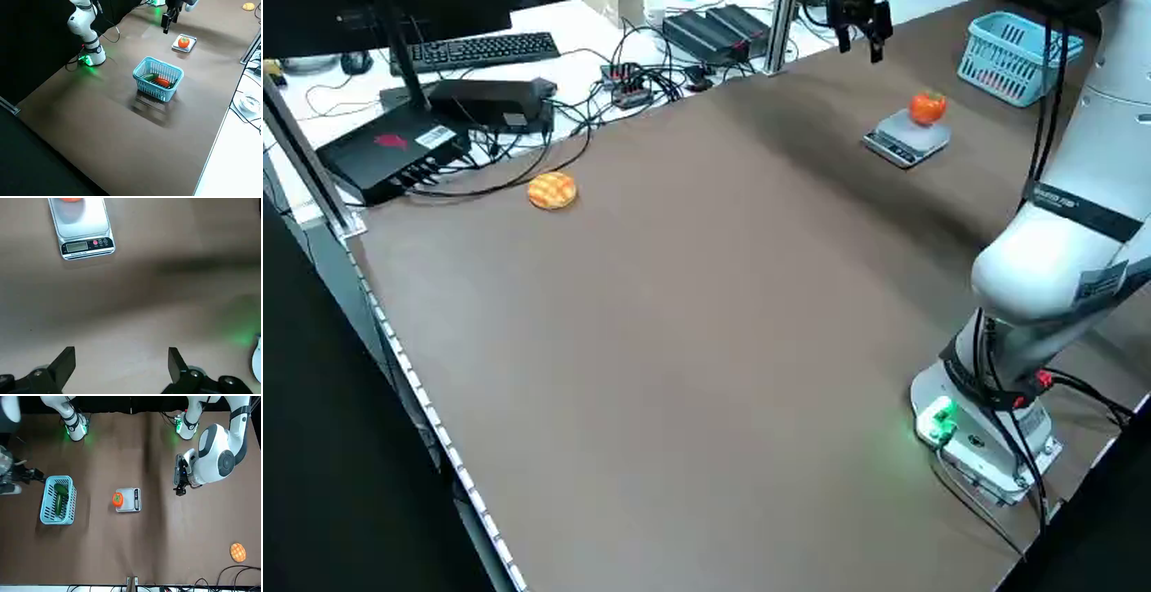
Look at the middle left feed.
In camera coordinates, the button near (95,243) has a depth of 440 mm.
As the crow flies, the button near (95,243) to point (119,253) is 77 mm.
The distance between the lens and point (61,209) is 414 mm.
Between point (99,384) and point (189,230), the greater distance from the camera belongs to point (189,230).
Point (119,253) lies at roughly 475 mm from the camera.
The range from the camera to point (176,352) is 127 mm.
